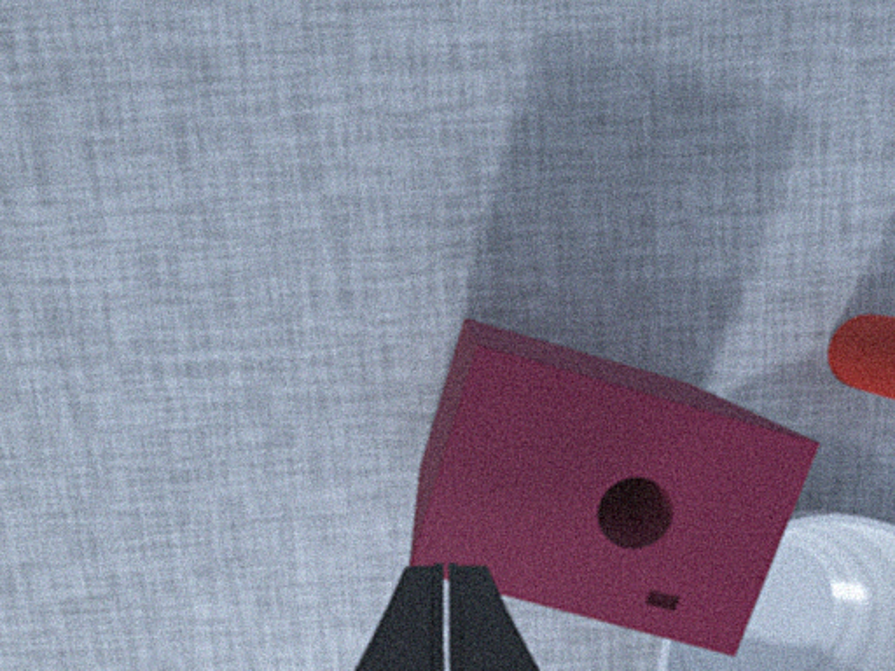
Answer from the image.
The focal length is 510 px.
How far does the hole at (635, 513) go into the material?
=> 1 inch
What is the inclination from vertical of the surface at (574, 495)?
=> 90 degrees
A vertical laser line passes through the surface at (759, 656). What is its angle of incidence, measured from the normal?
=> 0 degrees
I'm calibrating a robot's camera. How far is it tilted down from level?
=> 83 degrees
